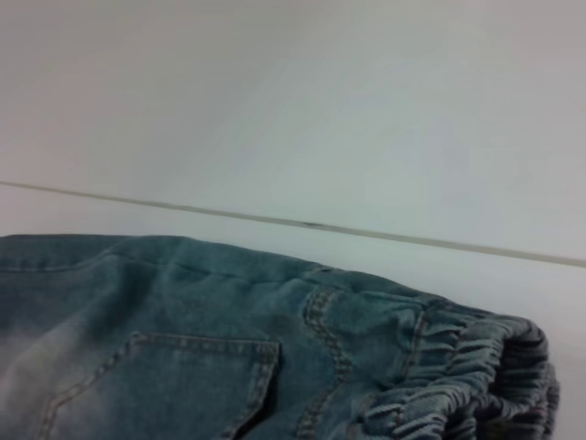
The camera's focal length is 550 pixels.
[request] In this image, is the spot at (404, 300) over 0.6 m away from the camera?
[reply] No.
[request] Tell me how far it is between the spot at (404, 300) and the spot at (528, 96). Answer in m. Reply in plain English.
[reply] Around 0.224 m.
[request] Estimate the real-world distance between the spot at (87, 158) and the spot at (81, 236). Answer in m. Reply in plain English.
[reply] Best guess: 0.122 m.
